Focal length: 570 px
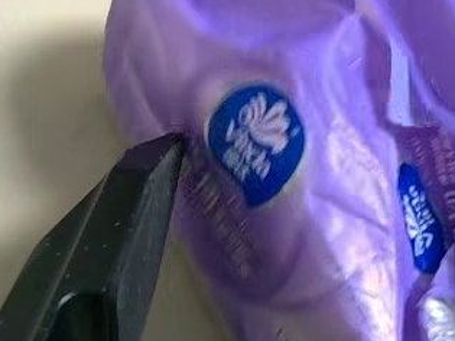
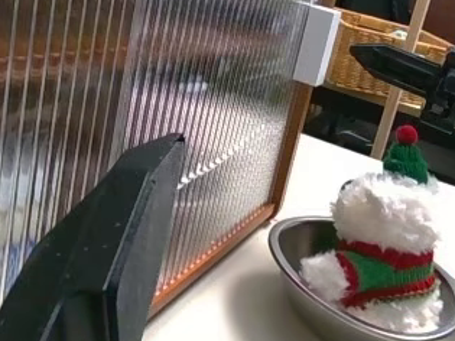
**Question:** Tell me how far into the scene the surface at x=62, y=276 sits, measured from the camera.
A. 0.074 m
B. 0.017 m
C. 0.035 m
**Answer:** A. 0.074 m

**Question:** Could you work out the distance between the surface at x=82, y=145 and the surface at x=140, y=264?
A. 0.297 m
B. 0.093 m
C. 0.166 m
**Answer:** C. 0.166 m

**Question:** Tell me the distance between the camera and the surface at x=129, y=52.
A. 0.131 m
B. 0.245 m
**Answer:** B. 0.245 m

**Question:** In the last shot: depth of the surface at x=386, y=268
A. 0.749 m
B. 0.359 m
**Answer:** B. 0.359 m

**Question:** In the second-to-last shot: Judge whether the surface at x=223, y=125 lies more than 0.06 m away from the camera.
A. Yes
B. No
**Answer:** A. Yes

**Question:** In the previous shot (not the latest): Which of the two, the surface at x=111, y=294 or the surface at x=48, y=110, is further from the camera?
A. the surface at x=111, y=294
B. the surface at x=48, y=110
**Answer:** B. the surface at x=48, y=110

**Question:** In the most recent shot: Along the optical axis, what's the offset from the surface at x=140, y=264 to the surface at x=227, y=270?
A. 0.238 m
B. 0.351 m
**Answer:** B. 0.351 m

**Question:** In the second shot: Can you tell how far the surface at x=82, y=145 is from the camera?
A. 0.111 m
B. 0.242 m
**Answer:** B. 0.242 m

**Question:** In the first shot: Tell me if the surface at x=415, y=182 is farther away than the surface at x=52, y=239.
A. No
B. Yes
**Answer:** B. Yes

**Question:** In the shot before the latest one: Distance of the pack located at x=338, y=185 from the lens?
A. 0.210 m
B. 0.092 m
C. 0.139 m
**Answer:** B. 0.092 m

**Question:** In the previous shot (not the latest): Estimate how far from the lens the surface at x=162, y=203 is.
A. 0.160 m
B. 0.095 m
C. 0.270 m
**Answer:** B. 0.095 m

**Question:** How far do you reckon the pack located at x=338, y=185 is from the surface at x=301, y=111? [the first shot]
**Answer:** 0.014 m

